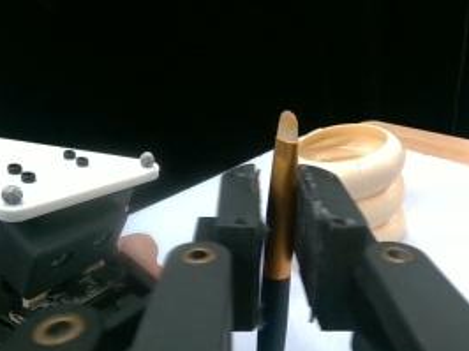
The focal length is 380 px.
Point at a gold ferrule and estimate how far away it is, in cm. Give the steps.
Position in the image: (282, 186)
Endpoints: (277, 279), (285, 142)
Size in the image = √((285 - 277)² + (279 - 142)²) = 137 px
True size ≈ 3.5 cm
Depth = focal length × true size / size in the image = 380 × 3.5 / 137 = 9.7 cm
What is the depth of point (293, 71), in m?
1.162
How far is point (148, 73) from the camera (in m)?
0.898
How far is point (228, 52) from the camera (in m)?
1.014
